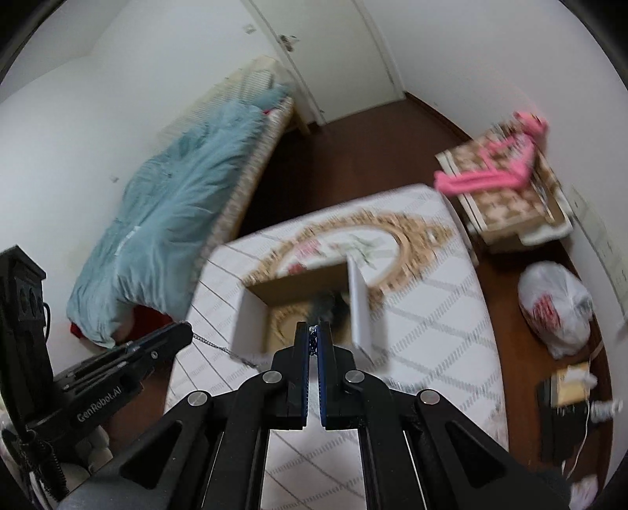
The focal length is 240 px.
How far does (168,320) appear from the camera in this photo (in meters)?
0.586

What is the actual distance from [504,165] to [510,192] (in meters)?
0.147

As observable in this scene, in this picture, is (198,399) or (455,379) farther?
(455,379)

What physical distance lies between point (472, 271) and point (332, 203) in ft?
3.494

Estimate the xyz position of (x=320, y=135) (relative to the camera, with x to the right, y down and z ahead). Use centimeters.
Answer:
(7.9, -121.8, 200.9)

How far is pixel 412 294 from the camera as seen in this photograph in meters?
0.311

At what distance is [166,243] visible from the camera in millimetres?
535

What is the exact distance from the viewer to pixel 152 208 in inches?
37.94

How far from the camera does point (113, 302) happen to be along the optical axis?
51.1 cm

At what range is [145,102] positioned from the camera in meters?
1.680

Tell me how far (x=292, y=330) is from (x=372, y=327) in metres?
0.123

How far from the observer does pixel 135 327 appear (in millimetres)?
687

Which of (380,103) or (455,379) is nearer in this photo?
(455,379)

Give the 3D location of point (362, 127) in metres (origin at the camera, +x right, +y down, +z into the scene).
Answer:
(0.426, -1.174, 1.767)

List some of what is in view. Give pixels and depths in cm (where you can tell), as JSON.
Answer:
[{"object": "chain", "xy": [219, 347]}, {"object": "white plastic bag", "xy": [557, 309]}, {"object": "pink plush toy", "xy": [502, 168], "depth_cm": 60.3}]

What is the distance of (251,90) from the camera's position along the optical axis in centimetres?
171.4

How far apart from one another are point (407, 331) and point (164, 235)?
58.4 centimetres

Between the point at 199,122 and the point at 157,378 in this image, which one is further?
the point at 199,122
